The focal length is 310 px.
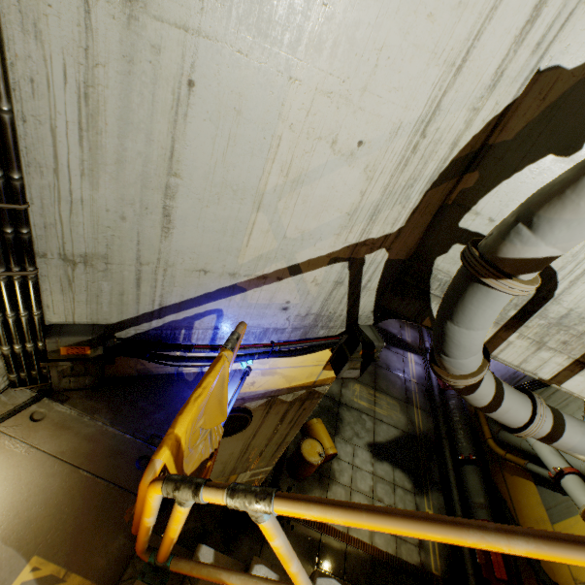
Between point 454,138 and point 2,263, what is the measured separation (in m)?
3.90

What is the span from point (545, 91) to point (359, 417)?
442 inches

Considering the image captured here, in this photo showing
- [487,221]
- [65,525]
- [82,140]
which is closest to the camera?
[82,140]

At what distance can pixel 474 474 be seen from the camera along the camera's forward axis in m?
10.8

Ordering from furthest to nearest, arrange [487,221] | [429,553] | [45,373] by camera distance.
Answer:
[429,553]
[487,221]
[45,373]

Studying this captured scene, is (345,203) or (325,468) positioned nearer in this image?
(345,203)

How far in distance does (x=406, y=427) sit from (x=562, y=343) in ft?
31.7

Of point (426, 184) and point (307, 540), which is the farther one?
point (307, 540)

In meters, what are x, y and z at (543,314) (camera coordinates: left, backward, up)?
(-3.08, -3.85, -0.27)

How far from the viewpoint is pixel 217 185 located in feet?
8.13

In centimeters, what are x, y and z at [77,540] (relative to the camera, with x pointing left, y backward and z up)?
(167, -238, -193)

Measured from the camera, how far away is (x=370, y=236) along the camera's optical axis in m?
3.41

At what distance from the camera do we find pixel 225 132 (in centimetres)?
224

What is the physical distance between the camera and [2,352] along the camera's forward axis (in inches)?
107

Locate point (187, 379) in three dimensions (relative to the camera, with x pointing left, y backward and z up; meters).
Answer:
(1.29, -3.79, -1.07)

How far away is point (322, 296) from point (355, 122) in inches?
75.7

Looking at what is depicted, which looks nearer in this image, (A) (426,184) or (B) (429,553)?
(A) (426,184)

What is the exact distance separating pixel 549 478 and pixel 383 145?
11185 millimetres

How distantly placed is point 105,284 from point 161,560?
2.11m

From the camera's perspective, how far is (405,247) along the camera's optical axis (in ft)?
12.2

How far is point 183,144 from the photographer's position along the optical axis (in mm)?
2201

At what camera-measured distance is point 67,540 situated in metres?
2.37

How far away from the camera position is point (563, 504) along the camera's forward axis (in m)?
8.83
